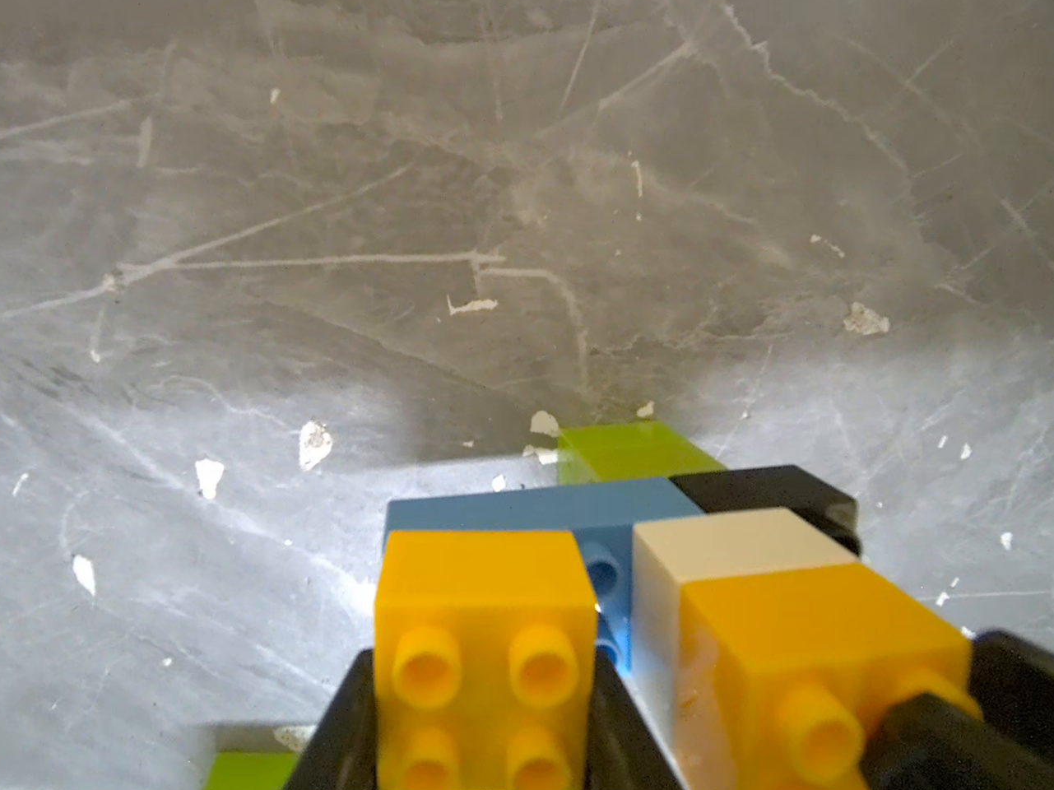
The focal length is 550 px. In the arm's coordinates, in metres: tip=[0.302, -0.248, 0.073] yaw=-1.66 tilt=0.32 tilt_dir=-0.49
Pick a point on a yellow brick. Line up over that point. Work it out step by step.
Yellow brick: pixel (480, 574)
Spot straight below the gripper: (471, 682)
Offset right in the image ≈ 0.001 m
Offset up in the image ≈ 0.021 m
Image right, in the arm's axes = (cos(yaw), sin(yaw)) = (cos(-1.66), sin(-1.66)) = (-0.089, -0.996)
Image up, in the arm's axes = (-sin(yaw), cos(yaw)) = (0.996, -0.089)
Move = offset right × image right + offset up × image up = 0.001 × (-0.089, -0.996) + 0.021 × (0.996, -0.089) = (0.021, -0.003) m
Goal = tip + move = (0.302, -0.248) + (0.021, -0.003) = (0.323, -0.251) m
Length of the move = √(0.021² + (-0.003)²) = 0.021 m
Lined up already (within 0.02 m)? 0.021 ≥ 0.02, so no
